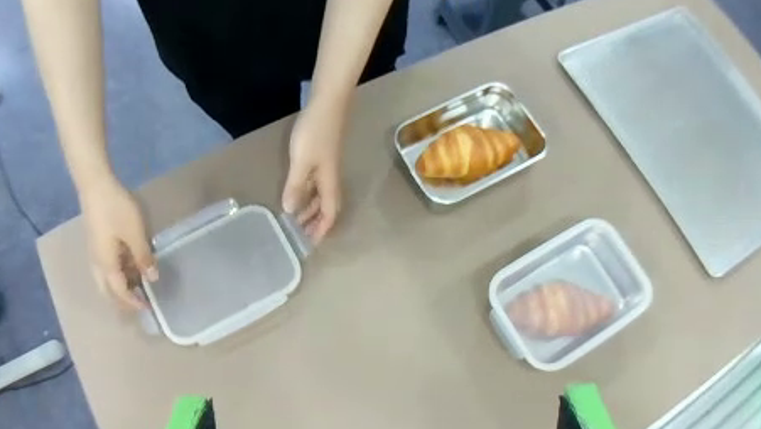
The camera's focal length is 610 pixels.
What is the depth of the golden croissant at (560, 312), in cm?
76.2
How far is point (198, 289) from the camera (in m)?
0.733
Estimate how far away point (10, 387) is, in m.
1.522
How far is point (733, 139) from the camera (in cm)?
86.4
